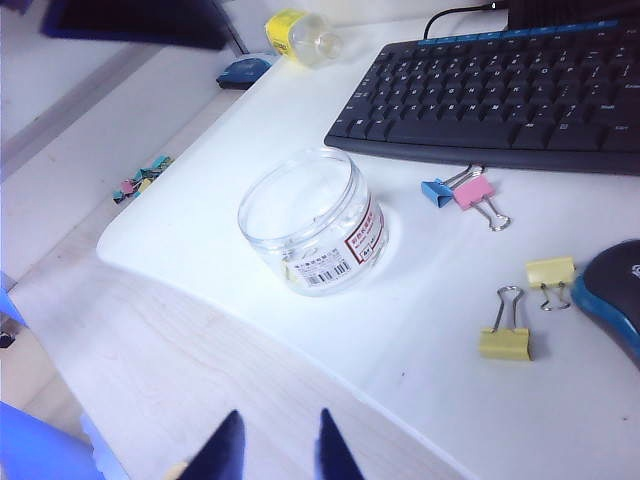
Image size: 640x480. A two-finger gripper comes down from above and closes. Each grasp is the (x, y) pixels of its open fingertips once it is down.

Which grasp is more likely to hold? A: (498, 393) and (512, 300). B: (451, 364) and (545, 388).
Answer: A

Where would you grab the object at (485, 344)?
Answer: [[502, 372], [510, 318]]

